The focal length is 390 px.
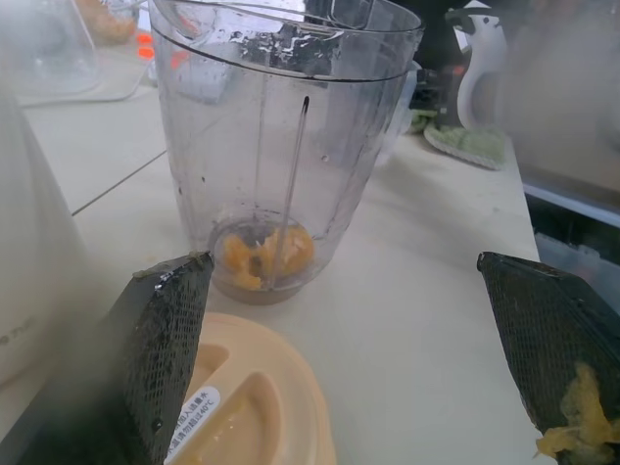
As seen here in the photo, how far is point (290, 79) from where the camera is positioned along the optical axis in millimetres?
147

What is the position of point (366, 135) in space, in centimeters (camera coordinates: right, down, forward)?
(2.7, -4.6, 18.2)

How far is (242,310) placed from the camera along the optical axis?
9.73 inches

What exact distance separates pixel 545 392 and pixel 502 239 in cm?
33.2

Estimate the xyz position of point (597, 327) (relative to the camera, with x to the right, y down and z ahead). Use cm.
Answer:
(4.7, 1.5, 6.2)

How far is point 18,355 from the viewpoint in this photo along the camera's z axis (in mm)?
181

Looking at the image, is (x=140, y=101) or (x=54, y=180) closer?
(x=54, y=180)

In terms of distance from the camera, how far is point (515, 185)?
47.4 cm

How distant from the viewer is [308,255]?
9.29 inches

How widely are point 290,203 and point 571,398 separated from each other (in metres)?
0.147

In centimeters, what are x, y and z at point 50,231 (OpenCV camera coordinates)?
(-12.0, -0.1, 17.8)

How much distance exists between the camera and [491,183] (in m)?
0.466

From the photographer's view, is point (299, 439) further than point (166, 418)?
Yes

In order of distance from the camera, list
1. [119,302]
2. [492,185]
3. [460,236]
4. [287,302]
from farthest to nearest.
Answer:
[492,185] → [460,236] → [287,302] → [119,302]

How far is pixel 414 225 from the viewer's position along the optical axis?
36.0 centimetres

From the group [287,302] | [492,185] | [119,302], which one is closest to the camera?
[119,302]

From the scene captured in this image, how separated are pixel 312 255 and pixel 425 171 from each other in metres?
0.267

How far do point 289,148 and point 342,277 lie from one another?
142 mm

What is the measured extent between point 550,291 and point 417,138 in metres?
0.485

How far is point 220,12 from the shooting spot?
0.138 m

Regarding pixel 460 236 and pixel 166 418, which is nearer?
pixel 166 418

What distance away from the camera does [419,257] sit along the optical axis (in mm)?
323
